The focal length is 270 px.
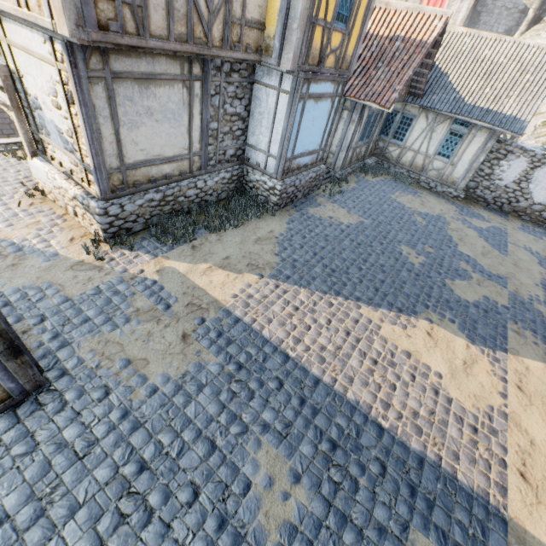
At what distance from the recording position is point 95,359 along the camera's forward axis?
4625 mm

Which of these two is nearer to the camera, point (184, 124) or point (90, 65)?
point (90, 65)

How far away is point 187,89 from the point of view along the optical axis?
655 centimetres

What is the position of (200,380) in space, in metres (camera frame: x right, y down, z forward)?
(-1.25, 1.85, 4.71)

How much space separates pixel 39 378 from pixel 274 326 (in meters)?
3.96

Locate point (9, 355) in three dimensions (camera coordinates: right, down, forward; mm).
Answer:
(-3359, 1051, 3484)

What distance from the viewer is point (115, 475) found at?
3.57 meters

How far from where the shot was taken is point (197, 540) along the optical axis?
10.8 ft

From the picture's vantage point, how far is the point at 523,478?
4555 mm

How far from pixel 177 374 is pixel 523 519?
579cm

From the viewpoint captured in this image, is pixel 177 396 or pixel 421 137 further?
pixel 421 137

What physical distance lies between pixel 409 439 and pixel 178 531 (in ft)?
12.2

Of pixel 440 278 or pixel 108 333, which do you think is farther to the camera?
pixel 440 278

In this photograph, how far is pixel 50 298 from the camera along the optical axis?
210 inches

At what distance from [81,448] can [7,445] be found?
900mm

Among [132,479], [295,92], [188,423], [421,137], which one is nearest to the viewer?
[132,479]

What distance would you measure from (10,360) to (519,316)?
1135 cm

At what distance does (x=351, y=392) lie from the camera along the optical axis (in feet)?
16.7

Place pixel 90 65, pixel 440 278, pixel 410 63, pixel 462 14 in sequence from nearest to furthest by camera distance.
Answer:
pixel 90 65 < pixel 440 278 < pixel 410 63 < pixel 462 14

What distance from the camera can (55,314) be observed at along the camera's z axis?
5090mm

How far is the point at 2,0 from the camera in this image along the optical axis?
184 inches

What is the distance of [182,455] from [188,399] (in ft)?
2.55

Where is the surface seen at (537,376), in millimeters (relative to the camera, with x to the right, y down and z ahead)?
(6079, 2386, 6285)
